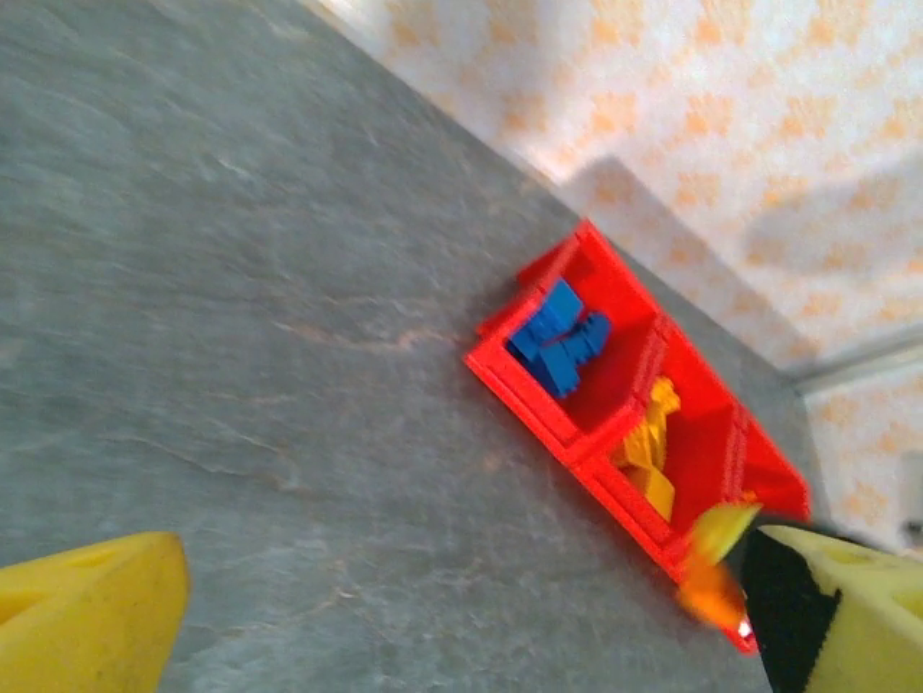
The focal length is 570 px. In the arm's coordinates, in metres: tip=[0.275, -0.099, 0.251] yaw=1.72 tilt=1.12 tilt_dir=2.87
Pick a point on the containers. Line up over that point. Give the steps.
Containers: pixel (577, 419)
Where the gripper would land: (135, 627)
Gap right in the picture ~ 0.286 m
Gap up in the picture ~ 0.163 m
Picture right, in the arm's axes = (cos(yaw), sin(yaw)) = (cos(1.72), sin(1.72)) = (-0.149, 0.989)
Picture up, in the arm's axes = (-sin(yaw), cos(yaw)) = (-0.989, -0.149)
Move = gap right * picture right + gap up * picture up = 0.286 * (-0.149, 0.989) + 0.163 * (-0.989, -0.149) = (-0.204, 0.259) m
Goal = tip + move = (0.275, -0.099) + (-0.204, 0.259) = (0.071, 0.160) m
Distance to move = sqrt((-0.204)**2 + 0.259**2) = 0.330 m
Lined up before moving (within 0.02 m)? 0.330 >= 0.02, so no
